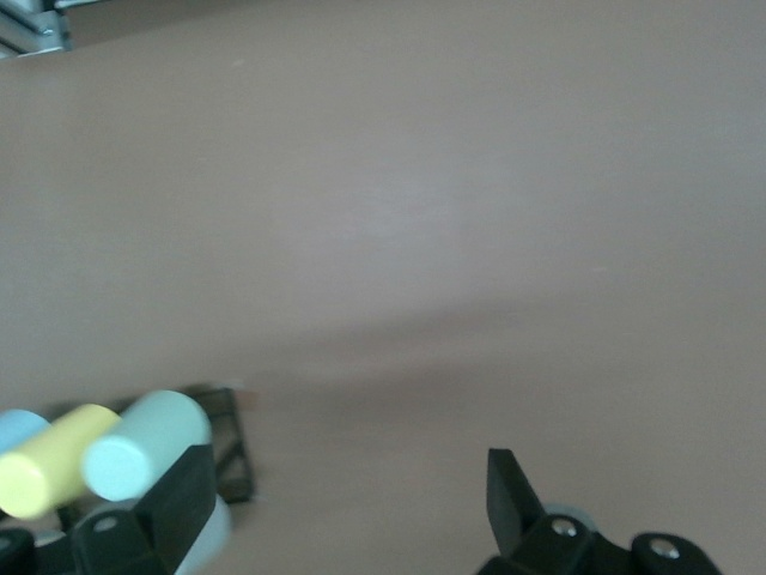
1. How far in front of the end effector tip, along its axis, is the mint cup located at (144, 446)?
0.203 meters
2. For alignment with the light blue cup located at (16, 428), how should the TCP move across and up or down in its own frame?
left 0.334 meters, then down 0.101 meters
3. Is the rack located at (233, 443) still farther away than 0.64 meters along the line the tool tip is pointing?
nope
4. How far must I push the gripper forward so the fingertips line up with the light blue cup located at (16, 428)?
0.260 meters
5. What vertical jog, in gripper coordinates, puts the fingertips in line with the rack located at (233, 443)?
down 0.152 meters
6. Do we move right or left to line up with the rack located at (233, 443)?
left
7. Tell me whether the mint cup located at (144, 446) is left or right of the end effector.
left
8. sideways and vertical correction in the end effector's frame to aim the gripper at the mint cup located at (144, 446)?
left 0.184 meters, then down 0.092 meters
